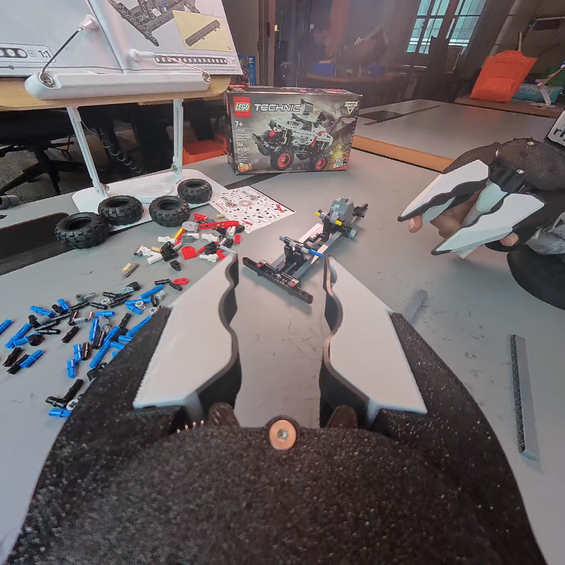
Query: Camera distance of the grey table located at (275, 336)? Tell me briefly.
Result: Maybe 23.0 cm.
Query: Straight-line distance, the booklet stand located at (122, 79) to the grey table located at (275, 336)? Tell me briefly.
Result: Around 33.6 cm.
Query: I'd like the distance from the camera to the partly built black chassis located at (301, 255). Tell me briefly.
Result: Maybe 27.6 cm.
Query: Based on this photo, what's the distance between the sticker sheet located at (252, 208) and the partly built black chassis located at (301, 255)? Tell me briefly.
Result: About 18.1 cm apart.
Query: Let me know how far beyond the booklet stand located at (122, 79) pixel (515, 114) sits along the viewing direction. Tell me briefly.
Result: Looks like 91.1 cm.
